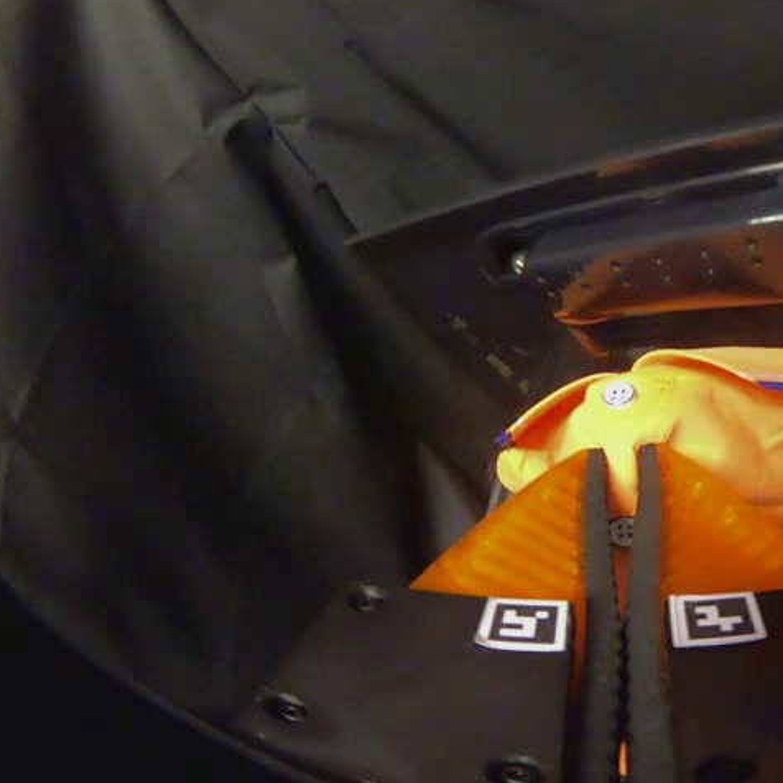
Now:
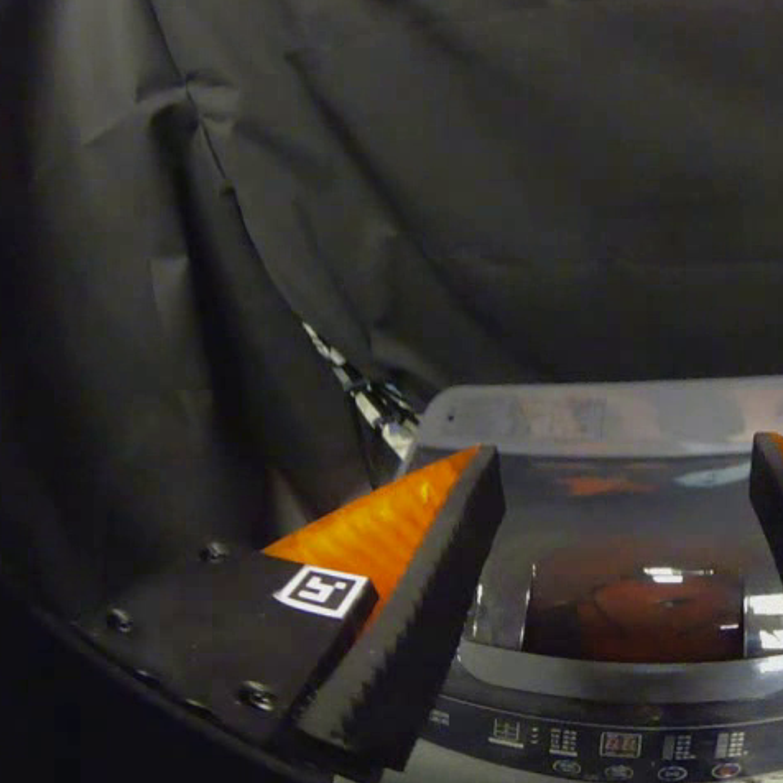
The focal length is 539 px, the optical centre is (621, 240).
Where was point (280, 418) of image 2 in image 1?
[422, 386]
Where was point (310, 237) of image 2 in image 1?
[415, 210]
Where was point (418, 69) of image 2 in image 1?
[474, 29]
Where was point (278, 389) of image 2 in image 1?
[415, 358]
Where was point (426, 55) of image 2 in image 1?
[477, 13]
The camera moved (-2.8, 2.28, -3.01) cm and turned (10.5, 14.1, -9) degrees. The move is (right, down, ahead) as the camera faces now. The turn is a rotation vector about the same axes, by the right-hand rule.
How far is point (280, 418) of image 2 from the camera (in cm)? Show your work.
In image 1: (422, 386)
Lens distortion: too large to triangulate
Estimated depth ≈ 72.7 cm
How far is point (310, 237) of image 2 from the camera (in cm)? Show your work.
In image 1: (415, 210)
Lens distortion: too large to triangulate
Estimated depth ≈ 72.0 cm
